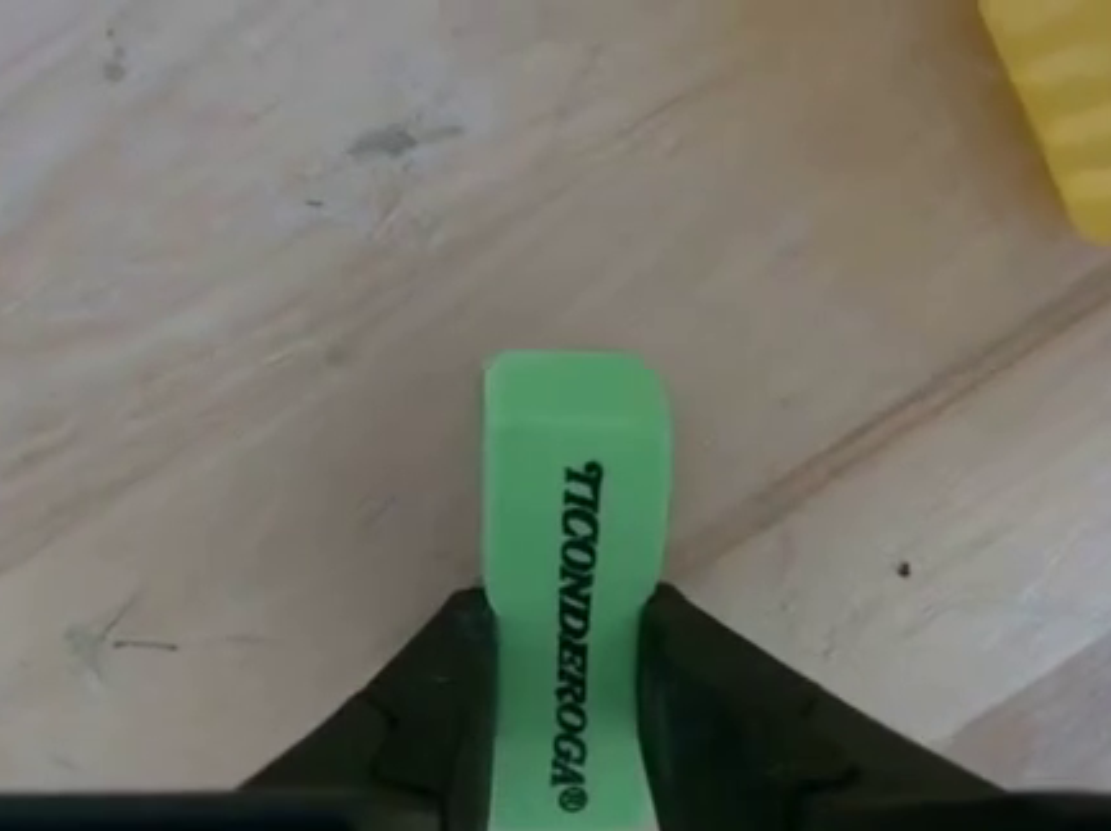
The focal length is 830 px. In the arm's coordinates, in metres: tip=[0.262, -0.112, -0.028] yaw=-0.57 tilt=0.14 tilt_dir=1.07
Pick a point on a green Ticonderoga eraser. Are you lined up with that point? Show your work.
Green Ticonderoga eraser: at (576, 524)
Spot straight below the gripper: (553, 617)
Gap right in the picture ~ 0.001 m
Gap up in the picture ~ 0.017 m
Picture right, in the arm's axes = (cos(yaw), sin(yaw)) = (cos(-0.57), sin(-0.57)) = (0.842, -0.540)
Picture up, in the arm's axes = (-sin(yaw), cos(yaw)) = (0.540, 0.842)
Move = gap right * picture right + gap up * picture up = 0.001 * (0.842, -0.540) + 0.017 * (0.540, 0.842) = (0.010, 0.014) m
Goal = tip + move = (0.262, -0.112) + (0.010, 0.014) = (0.272, -0.098) m
Distance to move = sqrt(0.010**2 + 0.014**2) = 0.017 m
Lined up (within 0.02 m)? 0.017 < 0.02, so yes
